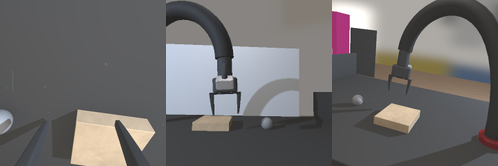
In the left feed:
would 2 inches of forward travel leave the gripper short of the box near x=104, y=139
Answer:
No
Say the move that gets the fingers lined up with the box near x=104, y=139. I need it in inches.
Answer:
Right 1.5 inches, down 3.0 inches
